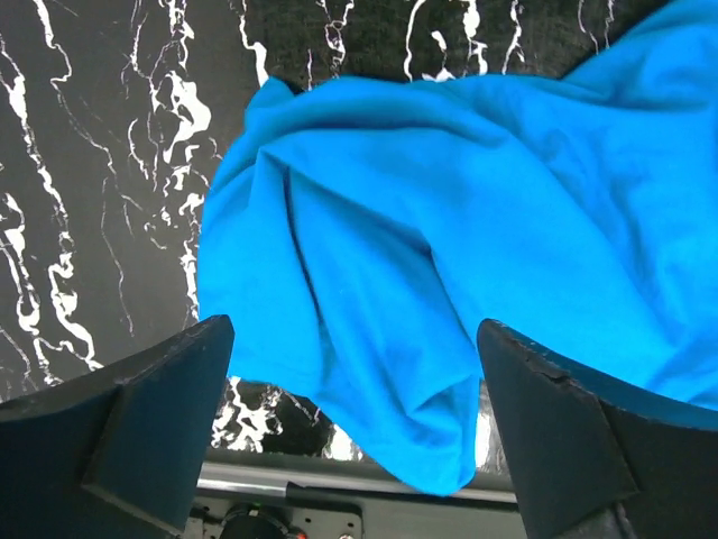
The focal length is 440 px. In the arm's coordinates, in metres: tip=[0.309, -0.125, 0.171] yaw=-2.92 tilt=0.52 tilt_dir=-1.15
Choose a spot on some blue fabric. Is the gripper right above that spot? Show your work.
Blue fabric: pixel (385, 216)
Spot straight below the gripper: (380, 236)
Error right in the picture ≈ 0.003 m
Error up in the picture ≈ 0.013 m
Picture right, in the arm's axes = (cos(yaw), sin(yaw)) = (cos(-2.92), sin(-2.92)) = (-0.976, -0.220)
Picture up, in the arm's axes = (-sin(yaw), cos(yaw)) = (0.220, -0.976)
Move = error right * picture right + error up * picture up = 0.003 * (-0.976, -0.220) + 0.013 * (0.220, -0.976) = (0.000, -0.013) m
Target = tip + move = (0.309, -0.125) + (0.000, -0.013) = (0.309, -0.138) m
Length of the move = sqrt(0.000^2 + (-0.013)^2) = 0.013 m
Lined up (within 0.02 m)? 0.013 < 0.02, so yes
